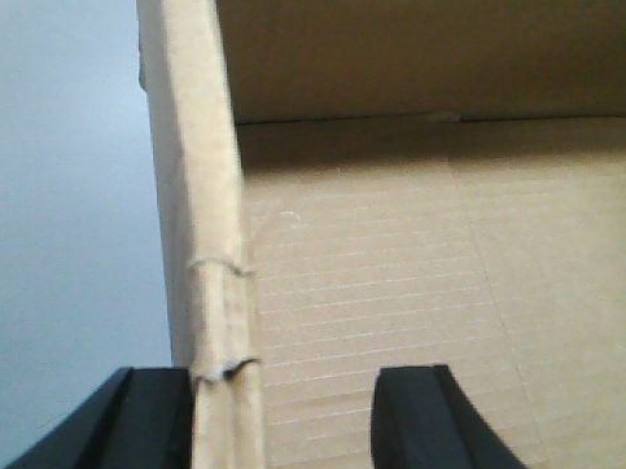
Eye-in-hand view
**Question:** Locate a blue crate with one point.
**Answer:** not in this picture

